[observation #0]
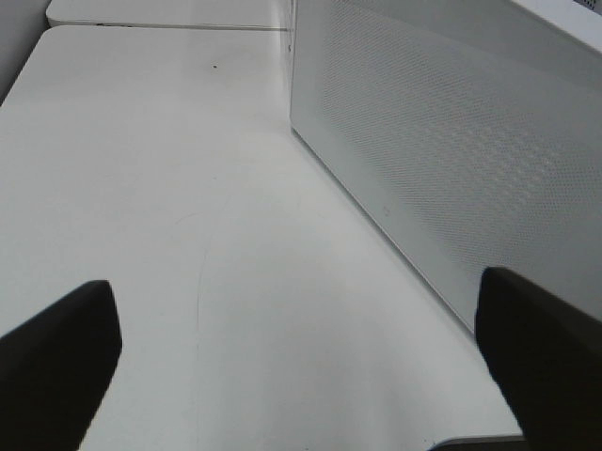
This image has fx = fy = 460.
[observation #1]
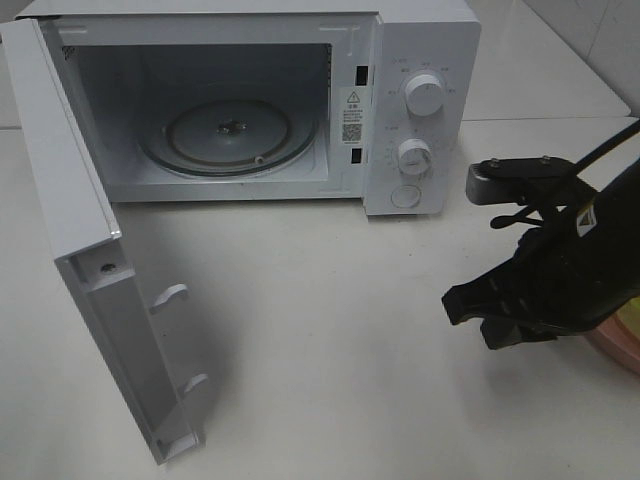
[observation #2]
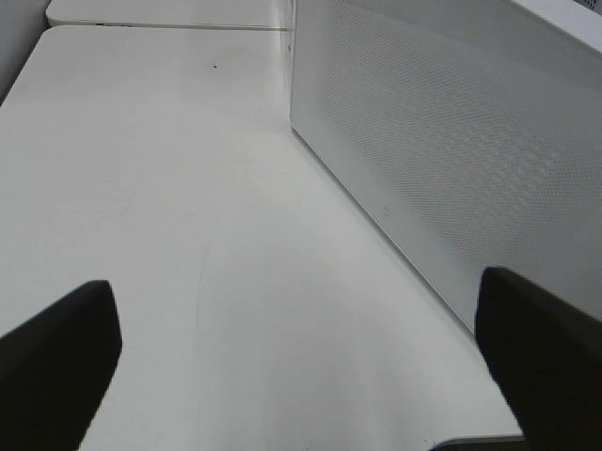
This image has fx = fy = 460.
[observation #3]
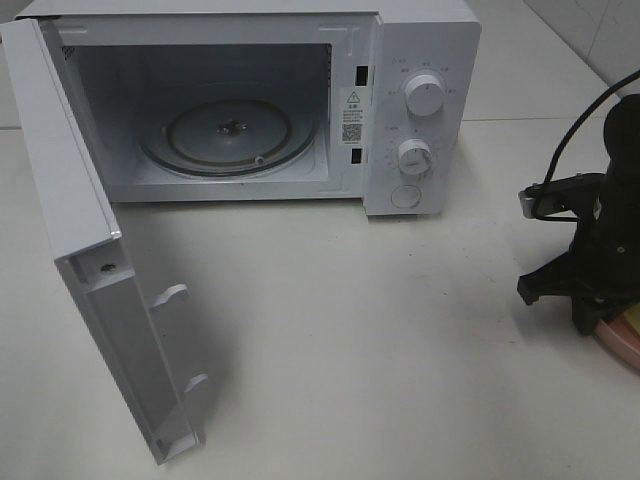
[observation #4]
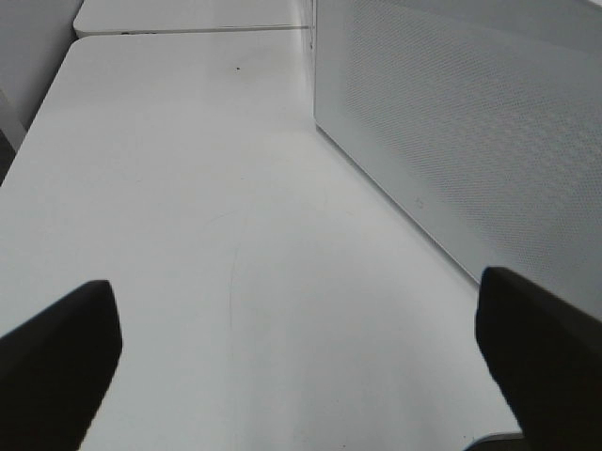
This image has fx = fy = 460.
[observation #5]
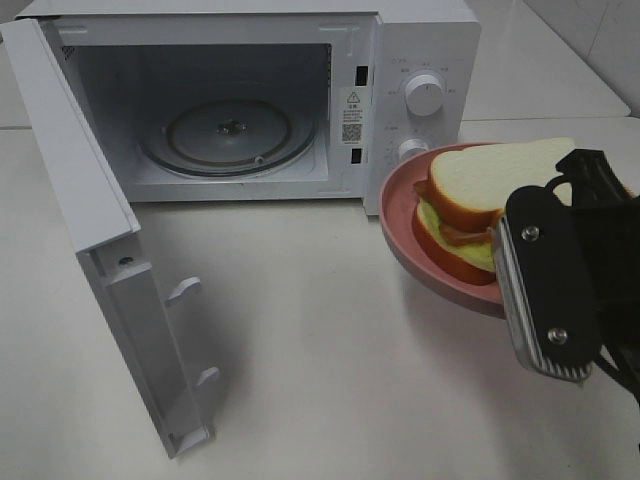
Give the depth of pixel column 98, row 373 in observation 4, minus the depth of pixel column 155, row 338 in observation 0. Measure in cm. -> -26.2
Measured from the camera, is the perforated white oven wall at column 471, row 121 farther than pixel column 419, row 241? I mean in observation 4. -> no
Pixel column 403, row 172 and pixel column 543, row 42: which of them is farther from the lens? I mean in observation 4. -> pixel column 403, row 172
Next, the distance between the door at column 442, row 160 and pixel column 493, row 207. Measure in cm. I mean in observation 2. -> 5.0
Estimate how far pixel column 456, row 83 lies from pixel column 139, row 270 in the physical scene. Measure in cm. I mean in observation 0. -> 30.0
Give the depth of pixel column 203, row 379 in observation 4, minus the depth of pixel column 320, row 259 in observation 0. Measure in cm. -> -6.1
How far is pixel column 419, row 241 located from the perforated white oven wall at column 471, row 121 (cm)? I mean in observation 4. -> 15.2
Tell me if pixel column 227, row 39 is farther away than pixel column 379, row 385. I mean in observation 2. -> yes
